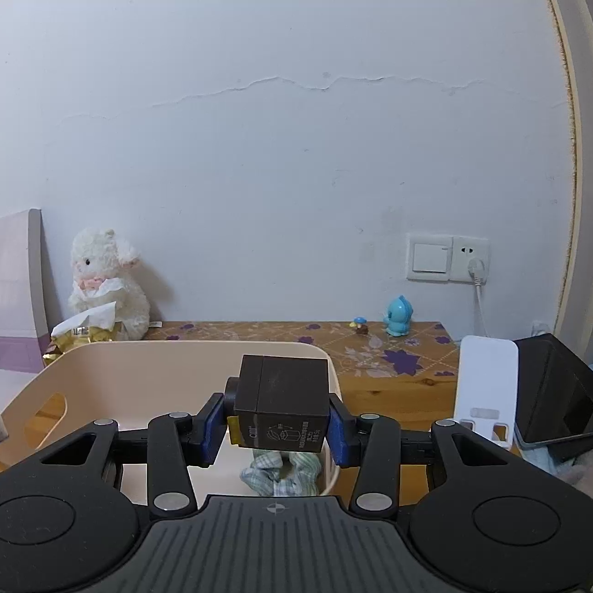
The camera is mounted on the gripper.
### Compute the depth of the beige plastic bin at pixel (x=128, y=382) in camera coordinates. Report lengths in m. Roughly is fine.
0.36 metres

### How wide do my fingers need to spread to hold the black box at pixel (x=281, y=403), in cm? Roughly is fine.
3 centimetres

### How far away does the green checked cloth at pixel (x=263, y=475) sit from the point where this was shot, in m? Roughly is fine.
0.28 metres

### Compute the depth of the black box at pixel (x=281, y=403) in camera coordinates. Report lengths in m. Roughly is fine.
0.12 metres

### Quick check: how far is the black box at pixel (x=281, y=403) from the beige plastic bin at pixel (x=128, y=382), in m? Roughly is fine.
0.30 metres

